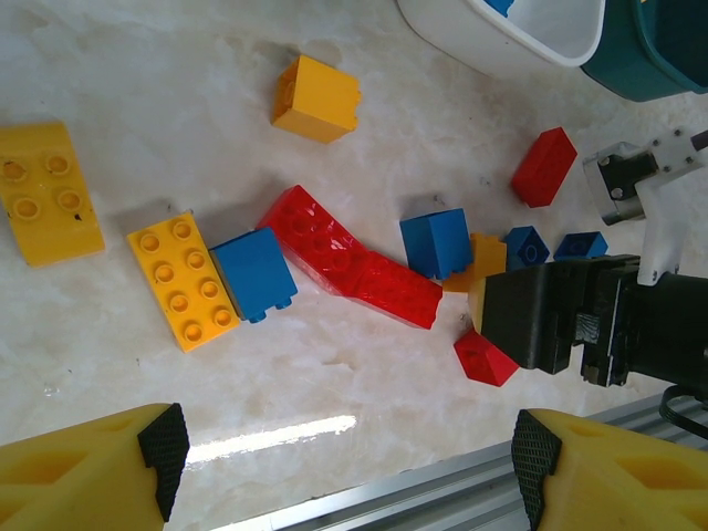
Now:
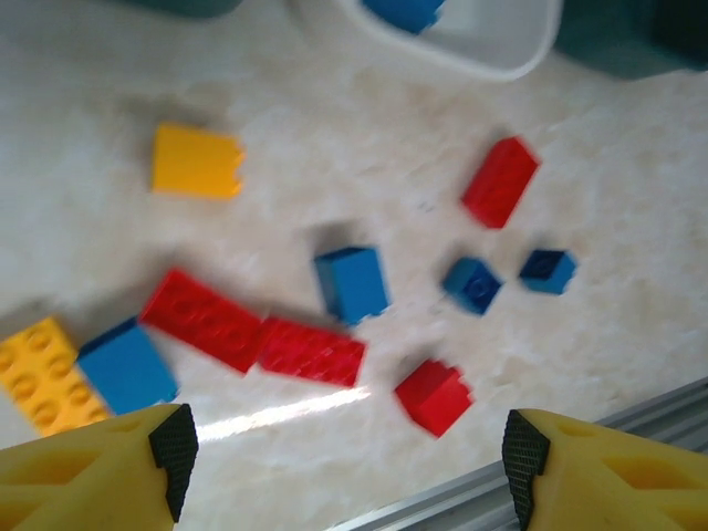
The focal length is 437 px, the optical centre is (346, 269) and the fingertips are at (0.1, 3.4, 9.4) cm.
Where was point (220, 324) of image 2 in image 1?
[326, 246]
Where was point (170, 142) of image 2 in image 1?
[309, 71]
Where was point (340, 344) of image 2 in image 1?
[422, 283]
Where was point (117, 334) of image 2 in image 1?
[248, 235]
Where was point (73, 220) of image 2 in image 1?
[207, 135]
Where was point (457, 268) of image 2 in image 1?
[510, 235]
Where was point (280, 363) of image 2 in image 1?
[373, 292]
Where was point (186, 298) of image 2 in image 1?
[303, 215]
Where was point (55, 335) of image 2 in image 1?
[194, 228]
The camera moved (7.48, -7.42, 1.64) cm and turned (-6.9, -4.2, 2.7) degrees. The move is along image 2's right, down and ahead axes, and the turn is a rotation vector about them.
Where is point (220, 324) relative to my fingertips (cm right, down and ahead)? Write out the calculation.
Same point in image 1: (326, 246)
Lens distortion: small
Without the rotation = (326, 246) rotated by (6.9, 4.2, -2.7) degrees = (356, 193)
Shift in x = 356 - 220 = 136 px
Pixels from centre = 356 - 346 = 10 px
Depth = (focal length * move right - pixels from centre * move ahead) / shift = (437 * 7.48 - 10 * 1.64) / 136 = (3268.76 - 16.4) / 136 = 3252.36 / 136 = 23.9 cm
Right of the camera = (x - centre x) * depth / focal length = (220 - 346) * 23.9 / 437 = -6.9 cm
Down from the camera = (y - centre y) * depth / focal length = (324 - 269) * 23.9 / 437 = 3.0 cm
Offset = (right, down, depth) - fingertips = (-6.9, 3.0, 23.9) - (0.1, 3.4, 9.4) = (-7.0, -0.4, 14.5) cm
Would the fingertips close on that exact spot? no
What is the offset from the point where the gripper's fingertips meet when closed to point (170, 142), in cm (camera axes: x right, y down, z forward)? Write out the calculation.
Same point in image 1: (309, 71)
Lens distortion: small
Without the rotation = (309, 71) rotated by (6.9, 4.2, -2.7) degrees = (329, 6)
Shift in x = 329 - 170 = 159 px
Pixels from centre = 329 - 346 = -17 px
Depth = (focal length * move right - pixels from centre * move ahead) / shift = (437 * 7.48 - (-17) * 1.64) / 159 = (3268.76 - (-27.88)) / 159 = 3296.64 / 159 = 20.7 cm
Right of the camera = (x - centre x) * depth / focal length = (170 - 346) * 20.7 / 437 = -8.3 cm
Down from the camera = (y - centre y) * depth / focal length = (142 - 269) * 20.7 / 437 = -6.0 cm
Offset = (right, down, depth) - fingertips = (-8.3, -6.0, 20.7) - (0.1, 3.4, 9.4) = (-8.4, -9.4, 11.3) cm
Would the fingertips close on that exact spot? no
